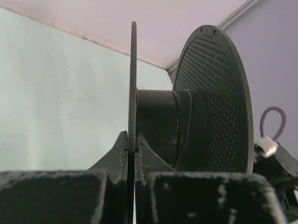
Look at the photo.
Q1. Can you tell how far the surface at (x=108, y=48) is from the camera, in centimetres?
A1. 80.7 centimetres.

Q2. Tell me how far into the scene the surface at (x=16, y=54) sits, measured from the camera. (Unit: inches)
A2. 19.6 inches.

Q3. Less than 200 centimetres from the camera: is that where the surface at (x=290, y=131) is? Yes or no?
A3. Yes.

